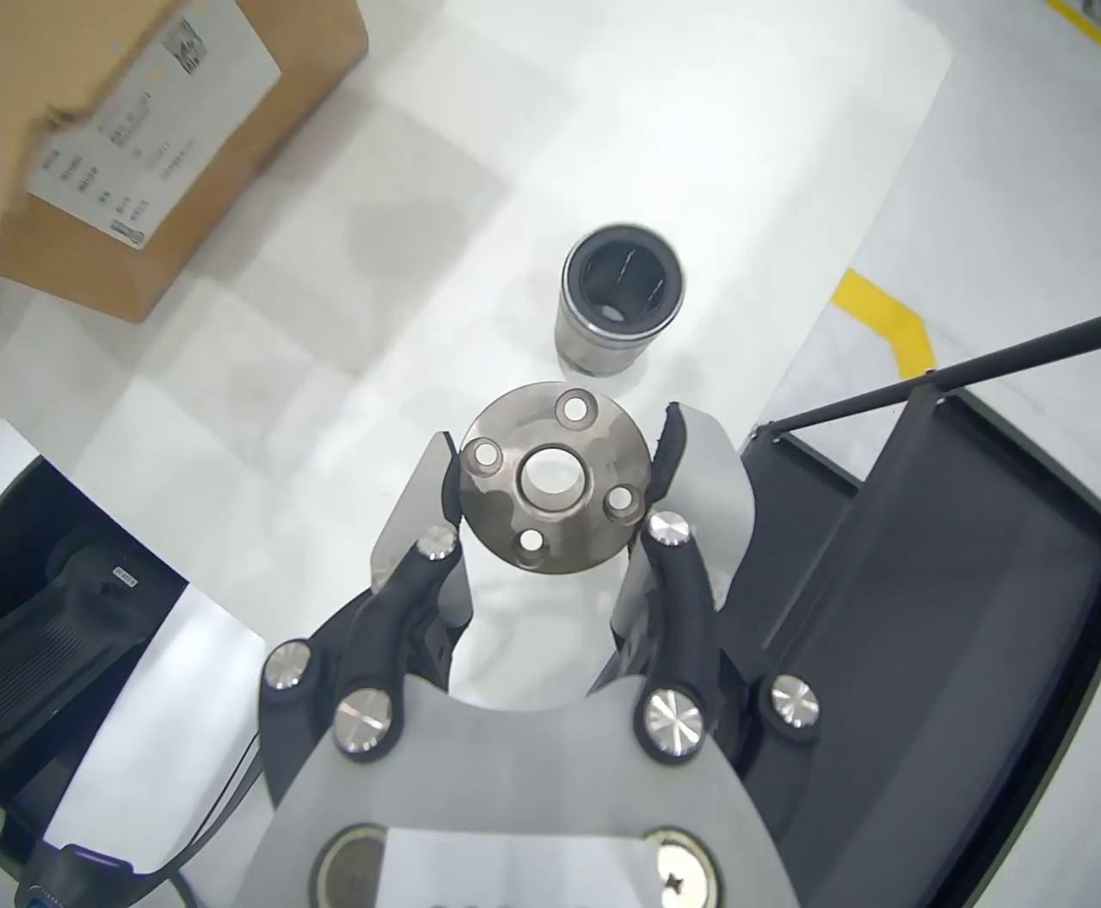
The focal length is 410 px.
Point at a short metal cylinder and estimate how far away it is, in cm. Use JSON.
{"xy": [620, 302], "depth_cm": 20.6}
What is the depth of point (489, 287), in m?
0.240
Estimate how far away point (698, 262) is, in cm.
23.7
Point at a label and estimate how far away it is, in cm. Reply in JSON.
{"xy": [156, 129], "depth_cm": 18.2}
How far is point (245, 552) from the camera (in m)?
0.233
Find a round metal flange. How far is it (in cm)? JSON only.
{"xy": [552, 479], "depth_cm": 23.3}
